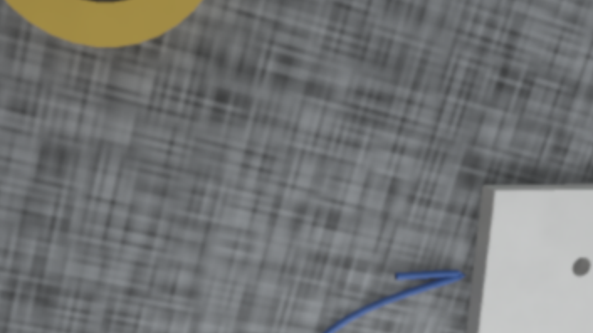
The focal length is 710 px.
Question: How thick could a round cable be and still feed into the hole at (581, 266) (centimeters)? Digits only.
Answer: 1.3

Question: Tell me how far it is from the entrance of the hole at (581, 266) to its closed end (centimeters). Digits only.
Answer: 1.0

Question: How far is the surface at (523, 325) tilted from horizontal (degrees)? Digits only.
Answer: 0

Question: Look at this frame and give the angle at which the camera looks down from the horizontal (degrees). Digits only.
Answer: 72

